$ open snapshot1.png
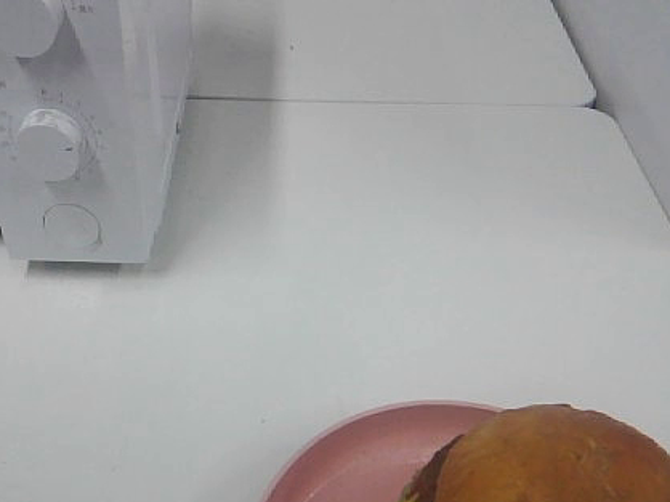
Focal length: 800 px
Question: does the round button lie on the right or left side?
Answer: Left.

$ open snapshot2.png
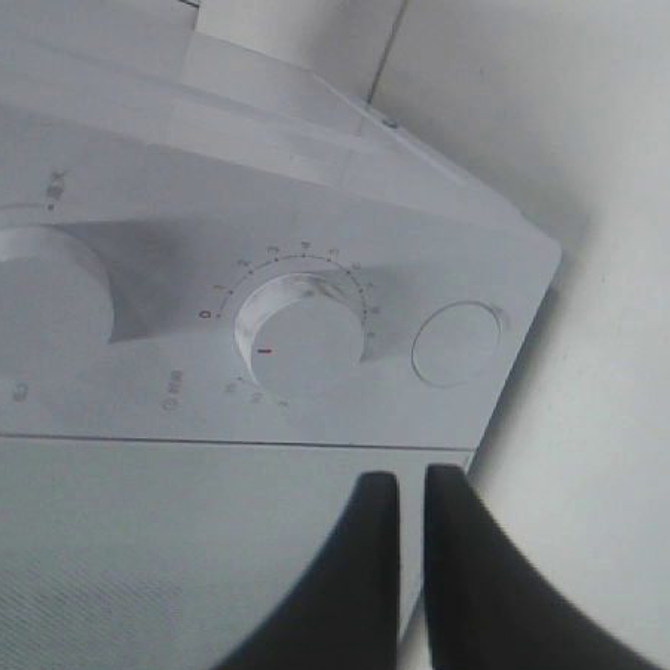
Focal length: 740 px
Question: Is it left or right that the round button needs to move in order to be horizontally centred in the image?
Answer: Left.

